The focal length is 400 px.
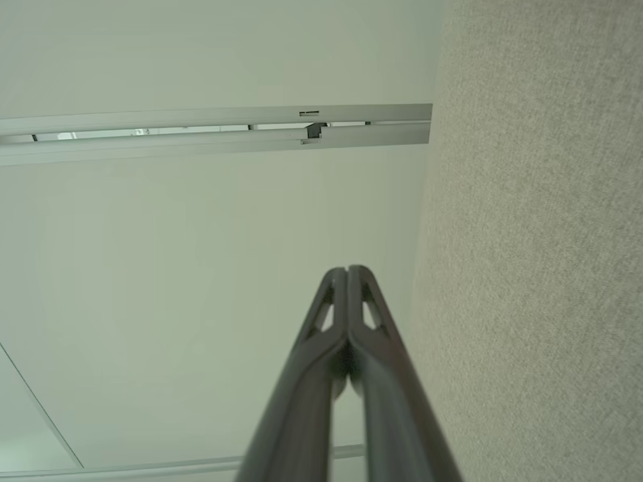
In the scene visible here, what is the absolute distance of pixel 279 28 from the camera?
60.3cm

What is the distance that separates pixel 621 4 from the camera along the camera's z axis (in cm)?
14.9

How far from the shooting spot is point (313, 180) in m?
0.728

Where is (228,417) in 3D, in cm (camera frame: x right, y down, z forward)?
(-24.5, 46.3, 104.4)

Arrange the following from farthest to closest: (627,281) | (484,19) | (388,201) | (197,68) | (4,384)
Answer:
(4,384) > (388,201) > (197,68) > (484,19) > (627,281)

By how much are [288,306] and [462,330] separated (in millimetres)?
578

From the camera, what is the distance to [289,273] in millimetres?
825

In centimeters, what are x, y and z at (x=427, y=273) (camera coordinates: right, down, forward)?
(11.1, 3.4, 41.3)

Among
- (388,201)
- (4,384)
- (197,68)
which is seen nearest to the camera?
(197,68)

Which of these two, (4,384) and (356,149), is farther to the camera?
(4,384)

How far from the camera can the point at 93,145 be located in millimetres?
679

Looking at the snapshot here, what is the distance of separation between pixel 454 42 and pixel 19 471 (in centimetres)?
153.1

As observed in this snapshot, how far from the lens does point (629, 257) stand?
6.02 inches

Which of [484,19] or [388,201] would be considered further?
[388,201]

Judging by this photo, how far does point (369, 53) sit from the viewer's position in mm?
630

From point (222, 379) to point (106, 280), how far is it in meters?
0.360

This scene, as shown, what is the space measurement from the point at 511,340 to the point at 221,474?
120.1 cm

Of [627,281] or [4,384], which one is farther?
[4,384]

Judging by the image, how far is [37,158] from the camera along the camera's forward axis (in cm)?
68.6

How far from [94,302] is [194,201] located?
1.087 feet

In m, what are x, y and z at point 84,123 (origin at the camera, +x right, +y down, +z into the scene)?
(-0.388, -0.192, 0.661)

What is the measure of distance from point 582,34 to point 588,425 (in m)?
0.181

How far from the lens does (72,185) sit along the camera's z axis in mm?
712
